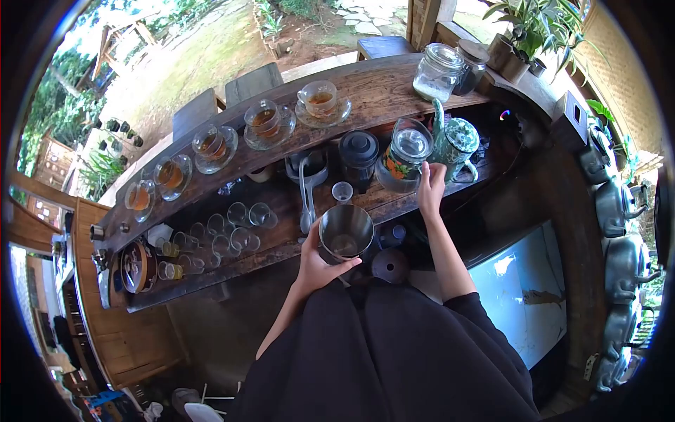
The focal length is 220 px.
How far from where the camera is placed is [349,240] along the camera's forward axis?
462mm

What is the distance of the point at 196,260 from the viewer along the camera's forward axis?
578 mm

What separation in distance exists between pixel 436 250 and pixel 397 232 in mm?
653

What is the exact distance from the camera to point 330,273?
1.191 ft

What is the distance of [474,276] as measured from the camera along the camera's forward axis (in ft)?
1.84

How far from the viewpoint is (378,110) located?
498 mm

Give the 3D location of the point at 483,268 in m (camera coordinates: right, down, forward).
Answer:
(0.454, 0.165, 0.569)

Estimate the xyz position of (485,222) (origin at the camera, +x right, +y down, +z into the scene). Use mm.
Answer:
(824, 32, 1035)

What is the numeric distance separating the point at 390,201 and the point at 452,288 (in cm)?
30.0

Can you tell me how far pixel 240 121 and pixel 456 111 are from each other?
2.240ft

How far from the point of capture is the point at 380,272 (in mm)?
1229

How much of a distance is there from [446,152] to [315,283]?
416 mm

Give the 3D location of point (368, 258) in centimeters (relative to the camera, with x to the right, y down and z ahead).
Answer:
(15.9, 23.4, 120.8)

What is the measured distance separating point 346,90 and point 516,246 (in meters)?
0.76

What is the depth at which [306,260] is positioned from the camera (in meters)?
0.36

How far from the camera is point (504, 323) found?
1.663 ft

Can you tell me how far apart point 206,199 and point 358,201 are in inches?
19.50

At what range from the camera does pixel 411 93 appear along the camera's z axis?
0.51 meters
